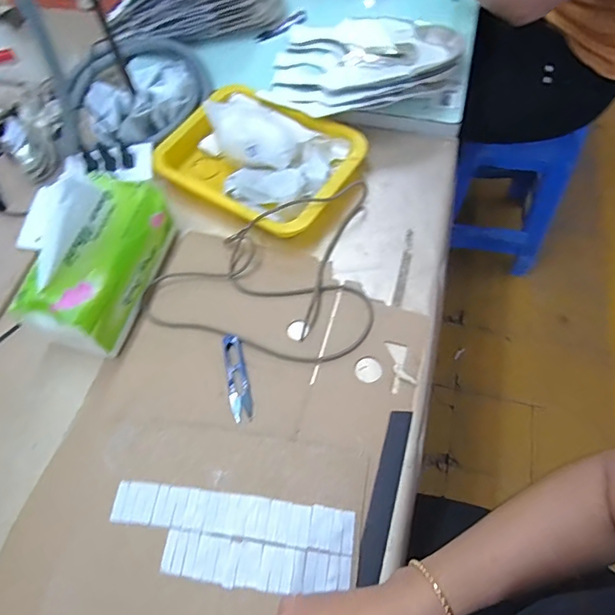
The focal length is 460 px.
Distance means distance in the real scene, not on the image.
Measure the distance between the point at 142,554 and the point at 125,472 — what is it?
8.2 cm

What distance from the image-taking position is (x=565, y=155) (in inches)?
40.03

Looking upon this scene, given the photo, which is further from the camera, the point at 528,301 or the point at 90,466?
the point at 528,301

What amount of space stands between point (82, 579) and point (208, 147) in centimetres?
54.3

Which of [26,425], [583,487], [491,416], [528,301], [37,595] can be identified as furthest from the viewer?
[528,301]

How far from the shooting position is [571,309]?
4.300ft

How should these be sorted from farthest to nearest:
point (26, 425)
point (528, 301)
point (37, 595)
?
point (528, 301) → point (26, 425) → point (37, 595)

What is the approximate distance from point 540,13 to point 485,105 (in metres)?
0.264

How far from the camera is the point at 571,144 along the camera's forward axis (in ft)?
3.268

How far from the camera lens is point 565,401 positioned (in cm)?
121.2

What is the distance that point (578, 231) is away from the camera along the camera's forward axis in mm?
1398

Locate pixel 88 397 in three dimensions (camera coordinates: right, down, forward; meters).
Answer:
(-0.249, 0.102, 0.525)

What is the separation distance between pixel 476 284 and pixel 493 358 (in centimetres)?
22.2

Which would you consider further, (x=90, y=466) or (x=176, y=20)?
(x=176, y=20)

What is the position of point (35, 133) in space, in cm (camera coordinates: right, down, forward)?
(-38.4, -24.6, 65.2)

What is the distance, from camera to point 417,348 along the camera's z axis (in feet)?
1.730

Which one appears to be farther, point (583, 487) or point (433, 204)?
point (433, 204)

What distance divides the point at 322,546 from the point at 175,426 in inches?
7.62

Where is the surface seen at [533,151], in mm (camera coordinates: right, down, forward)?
(507, -349, 1033)

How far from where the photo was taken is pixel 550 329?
1.300 m

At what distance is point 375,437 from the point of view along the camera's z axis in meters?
0.477

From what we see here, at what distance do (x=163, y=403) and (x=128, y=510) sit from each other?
4.30 inches

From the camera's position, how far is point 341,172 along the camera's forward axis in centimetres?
59.9
